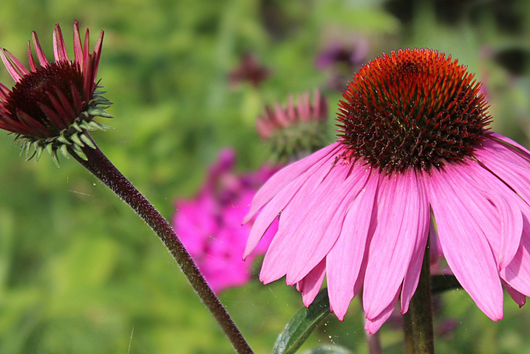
The distance from the drooping pink petal at (465,245) to the spiky flower disc at (413,112) is 4.4 centimeters.
The distance from point (393,131) to the pink coneflower at (400,193) is 2.1 centimeters.
The distance from point (430,178) to point (393,79) is 3.0 centimeters.
The estimated depth of the drooping pink petal at (465,245) from the camera is 15.3 centimeters.
The image puts the spiky flower disc at (413,112) at a depth of 18.6 centimeters.
The camera depth at the pink coneflower at (400,193) is 16.8 centimeters.
The image puts point (430,178) at a depth of 17.3 centimeters.
From the look of it, point (393,131) is 18.4 centimeters from the camera.
